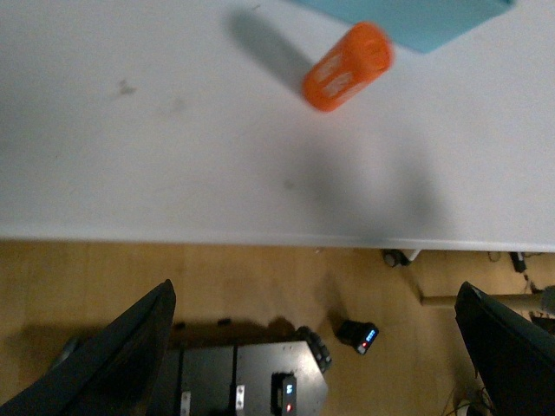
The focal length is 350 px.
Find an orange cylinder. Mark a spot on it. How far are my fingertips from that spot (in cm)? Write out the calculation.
Where the fingertips would meet: at (307, 285), depth ≈ 10.2 cm
Orange cylinder: at (347, 65), depth ≈ 27.7 cm
Forward = object depth - fingertip depth = 27.7 - 10.2 = 17.5 cm
Right of the fingertips ≈ 4.7 cm
Down from the fingertips ≈ -14.0 cm
Total distance = sqrt(forward^2 + right^2 + down^2) = sqrt(17.5^2 + 4.7^2 + (-14.0)^2) = 22.9 cm
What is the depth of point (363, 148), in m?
0.36
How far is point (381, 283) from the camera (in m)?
1.24
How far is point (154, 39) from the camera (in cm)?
28.6
